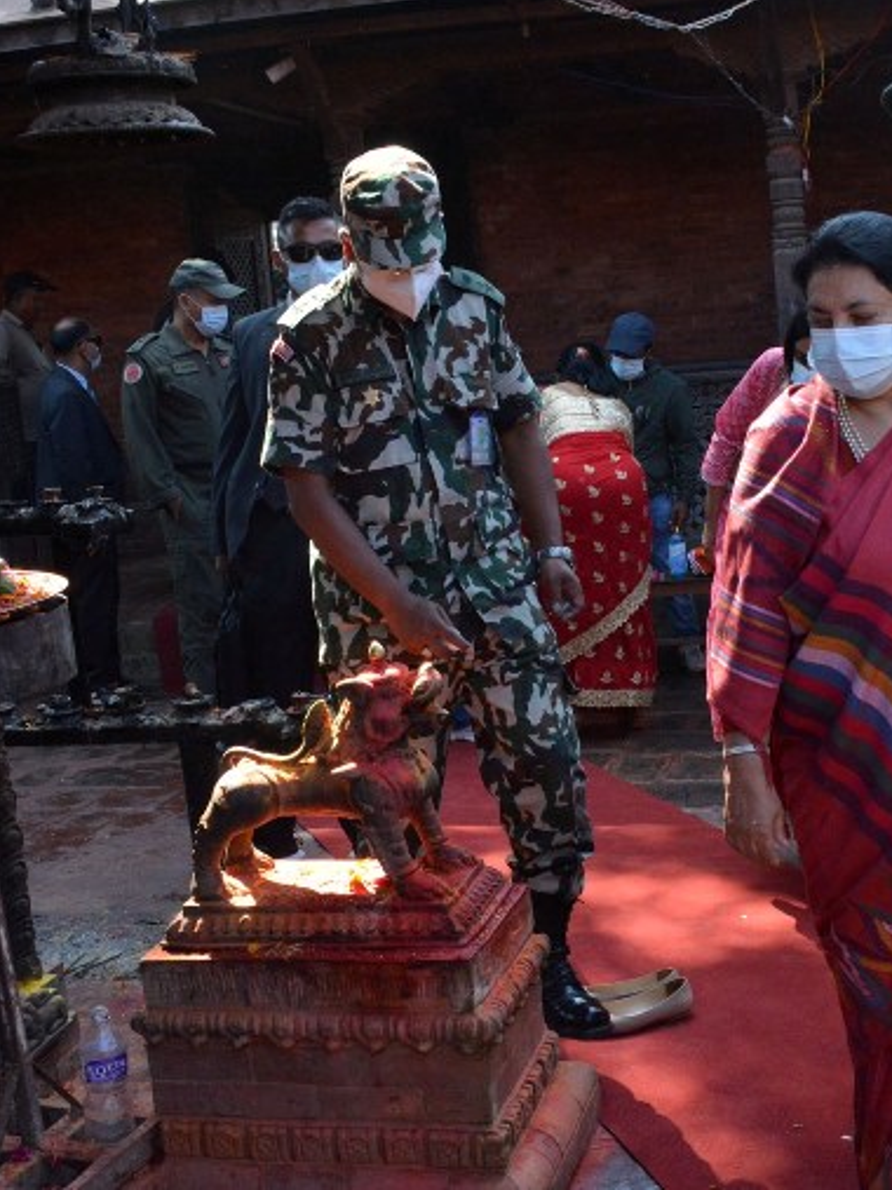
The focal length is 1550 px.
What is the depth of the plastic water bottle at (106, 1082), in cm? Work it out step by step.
Edge pixels: (99, 1005), (110, 1142)
True span ≈ 28.8 cm
Apparent span = √((110 − 99)² + (1142 − 1005)²) = 137 px
Depth = focal length × true span ÷ apparent span = 1550 × 28.8 ÷ 137 = 325.8 cm
